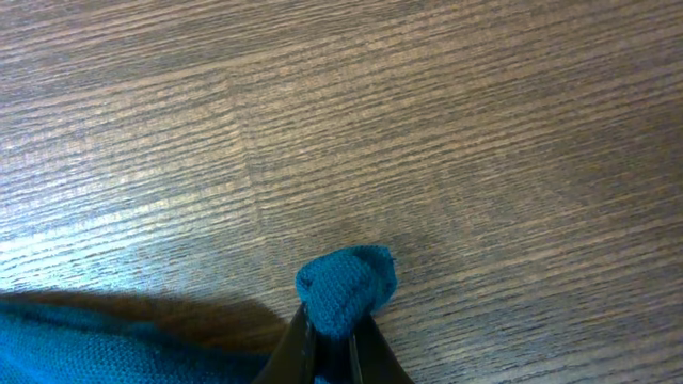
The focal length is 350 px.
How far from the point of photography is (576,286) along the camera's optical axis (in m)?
0.102

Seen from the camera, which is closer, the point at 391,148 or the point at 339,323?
the point at 339,323

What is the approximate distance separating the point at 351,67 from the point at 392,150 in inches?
1.27

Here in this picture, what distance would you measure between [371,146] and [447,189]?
0.090 feet

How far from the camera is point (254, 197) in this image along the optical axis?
111mm

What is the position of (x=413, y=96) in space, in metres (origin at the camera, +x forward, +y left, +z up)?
(0.115, -0.025, 0.031)

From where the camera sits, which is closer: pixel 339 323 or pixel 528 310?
pixel 339 323

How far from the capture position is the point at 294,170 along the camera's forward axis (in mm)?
112

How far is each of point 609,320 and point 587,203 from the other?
35mm

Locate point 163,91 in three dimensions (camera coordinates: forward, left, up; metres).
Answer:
(0.119, 0.060, 0.034)

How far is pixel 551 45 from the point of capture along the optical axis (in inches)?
4.59

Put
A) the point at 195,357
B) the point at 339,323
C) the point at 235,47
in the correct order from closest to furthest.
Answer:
the point at 339,323 → the point at 195,357 → the point at 235,47

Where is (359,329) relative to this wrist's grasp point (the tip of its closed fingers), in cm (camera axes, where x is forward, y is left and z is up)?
(-2.0, -0.5, 0.5)

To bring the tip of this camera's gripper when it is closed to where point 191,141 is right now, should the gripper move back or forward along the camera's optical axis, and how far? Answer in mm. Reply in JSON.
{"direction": "forward", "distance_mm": 20}

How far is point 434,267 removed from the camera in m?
0.105

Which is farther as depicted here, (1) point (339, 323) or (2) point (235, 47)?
(2) point (235, 47)

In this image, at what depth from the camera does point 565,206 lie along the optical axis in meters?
0.107

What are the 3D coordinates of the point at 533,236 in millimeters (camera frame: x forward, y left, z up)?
(105, -60, -14)

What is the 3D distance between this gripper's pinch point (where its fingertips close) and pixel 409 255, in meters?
0.029

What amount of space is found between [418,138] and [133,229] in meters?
0.096

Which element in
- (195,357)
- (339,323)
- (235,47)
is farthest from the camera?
(235,47)

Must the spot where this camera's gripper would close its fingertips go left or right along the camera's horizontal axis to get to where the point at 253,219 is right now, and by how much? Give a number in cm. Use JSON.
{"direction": "left", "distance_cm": 2.7}

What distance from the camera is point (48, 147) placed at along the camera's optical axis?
116 millimetres

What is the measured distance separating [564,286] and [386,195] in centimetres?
5.9

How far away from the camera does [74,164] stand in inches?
4.52

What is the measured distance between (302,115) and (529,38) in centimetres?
8.2

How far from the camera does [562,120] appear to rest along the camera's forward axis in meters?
0.112
